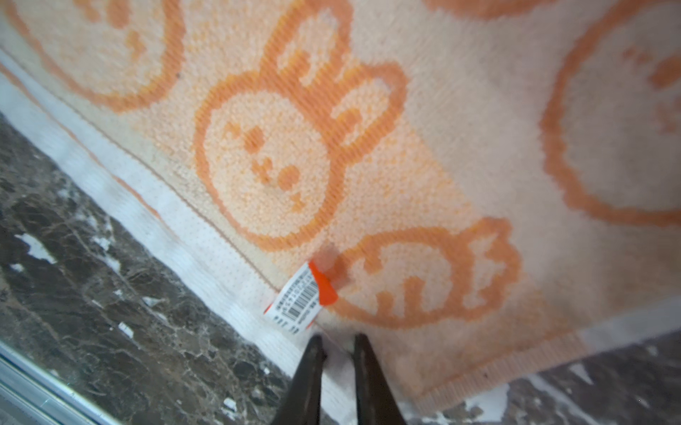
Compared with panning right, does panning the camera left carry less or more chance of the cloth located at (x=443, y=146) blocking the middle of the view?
less

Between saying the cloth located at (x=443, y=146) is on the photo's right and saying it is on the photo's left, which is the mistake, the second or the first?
the second

